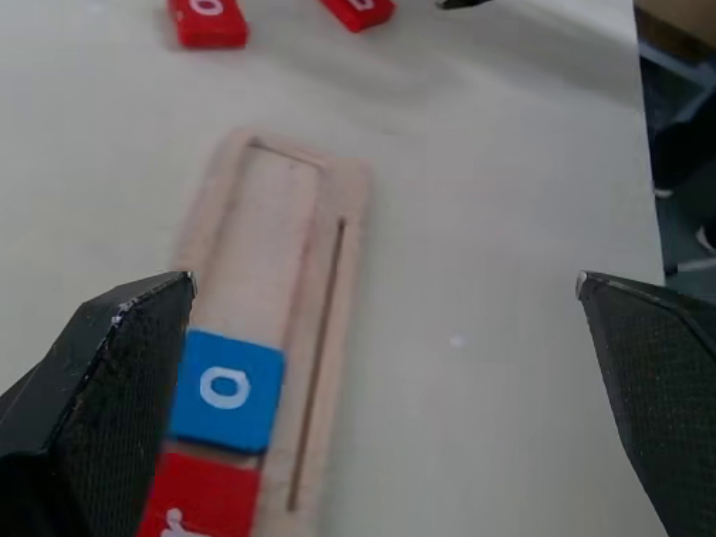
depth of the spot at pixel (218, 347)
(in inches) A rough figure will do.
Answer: About 6 inches
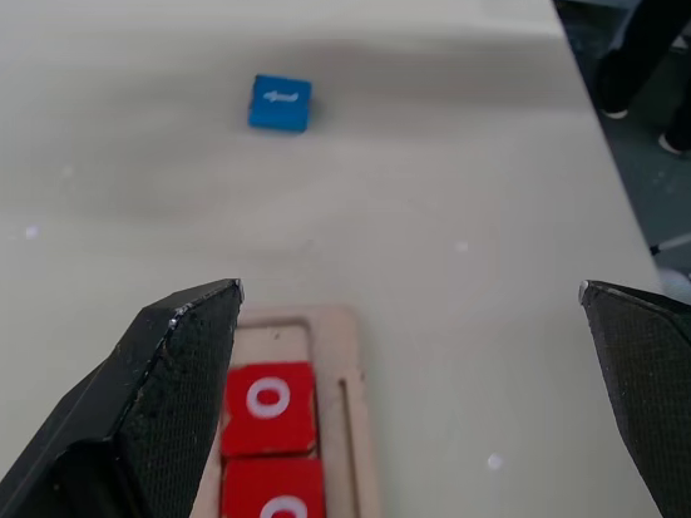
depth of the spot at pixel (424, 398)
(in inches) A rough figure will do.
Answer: About 7 inches
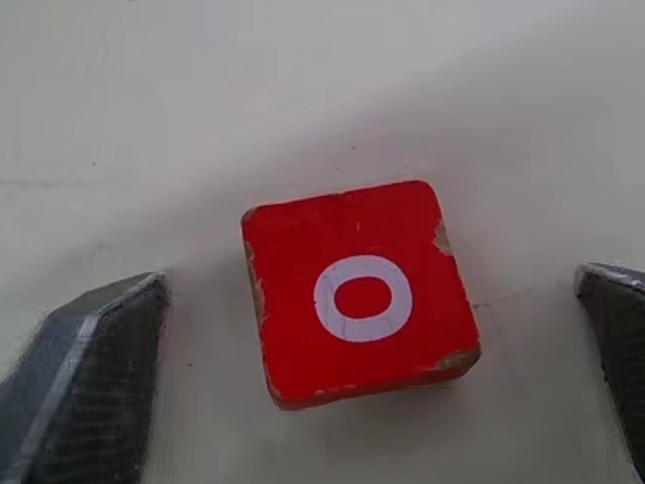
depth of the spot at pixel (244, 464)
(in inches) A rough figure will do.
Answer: About 4 inches
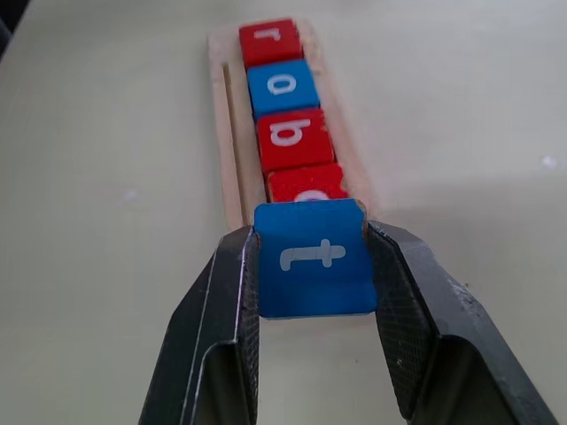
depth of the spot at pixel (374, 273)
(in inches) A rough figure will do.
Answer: About 4 inches
